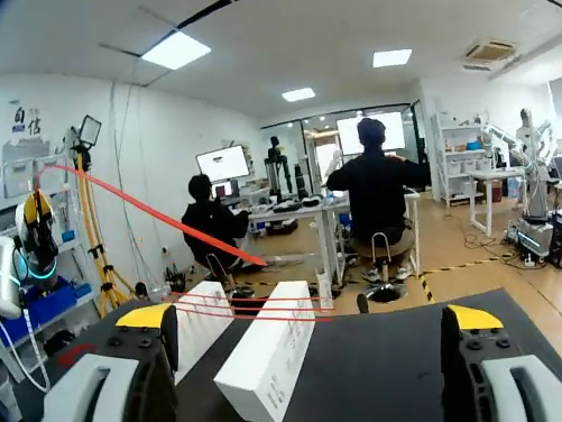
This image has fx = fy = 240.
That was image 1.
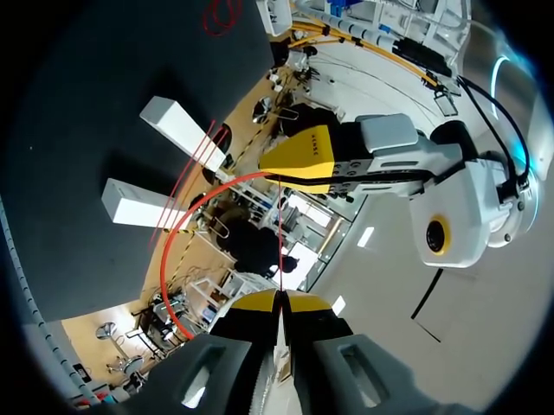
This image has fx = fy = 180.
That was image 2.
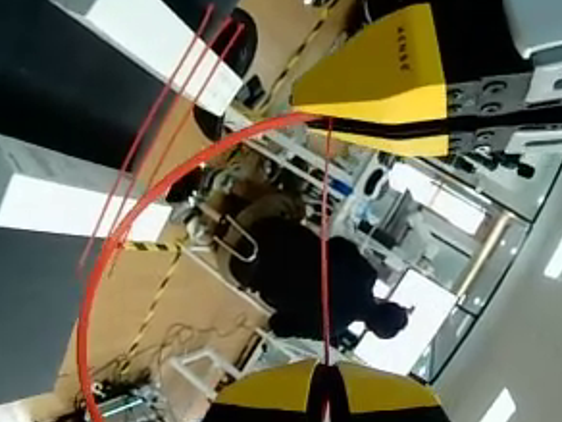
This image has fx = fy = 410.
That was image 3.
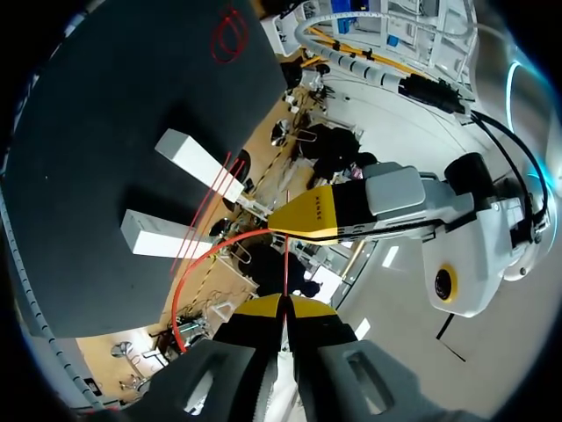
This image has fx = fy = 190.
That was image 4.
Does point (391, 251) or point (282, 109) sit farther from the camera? point (391, 251)
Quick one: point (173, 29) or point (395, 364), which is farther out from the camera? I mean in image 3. point (395, 364)
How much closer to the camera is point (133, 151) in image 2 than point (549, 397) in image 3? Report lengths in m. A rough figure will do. 2.0 metres
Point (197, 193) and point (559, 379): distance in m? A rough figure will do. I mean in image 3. 2.9 metres
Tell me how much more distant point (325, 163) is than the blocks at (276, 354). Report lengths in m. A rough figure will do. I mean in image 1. 5.4 metres
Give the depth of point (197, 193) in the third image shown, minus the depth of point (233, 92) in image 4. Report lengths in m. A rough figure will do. 1.7 metres
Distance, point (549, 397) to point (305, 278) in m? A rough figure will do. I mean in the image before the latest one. 2.3 metres
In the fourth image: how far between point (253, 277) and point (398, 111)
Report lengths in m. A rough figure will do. 2.8 metres
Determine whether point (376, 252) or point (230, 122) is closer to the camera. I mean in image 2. point (230, 122)
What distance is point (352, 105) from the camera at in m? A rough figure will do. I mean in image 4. 2.4 metres
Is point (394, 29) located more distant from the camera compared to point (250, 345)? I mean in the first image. yes
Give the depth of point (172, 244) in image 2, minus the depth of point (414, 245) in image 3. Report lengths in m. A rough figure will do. -1.5 metres
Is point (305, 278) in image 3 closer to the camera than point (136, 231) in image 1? yes
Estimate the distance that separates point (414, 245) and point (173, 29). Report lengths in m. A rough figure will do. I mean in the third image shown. 3.2 metres
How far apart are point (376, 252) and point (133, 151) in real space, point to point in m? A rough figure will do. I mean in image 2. 3.9 metres
